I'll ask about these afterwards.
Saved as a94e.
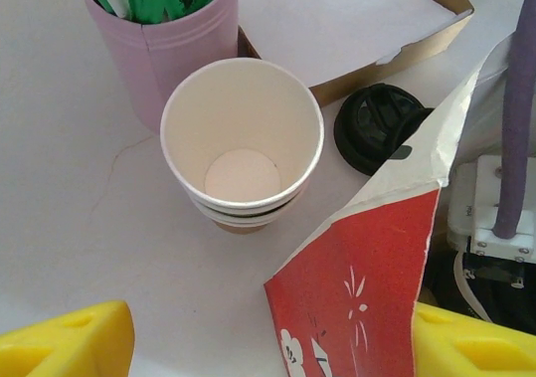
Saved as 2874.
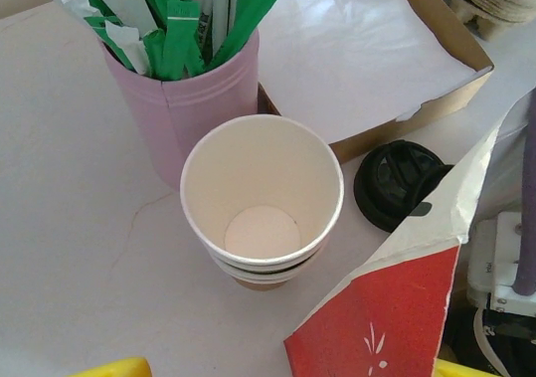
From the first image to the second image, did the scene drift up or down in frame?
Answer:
down
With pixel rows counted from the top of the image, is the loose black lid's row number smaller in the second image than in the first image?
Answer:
no
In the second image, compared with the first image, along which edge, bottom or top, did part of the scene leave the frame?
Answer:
bottom
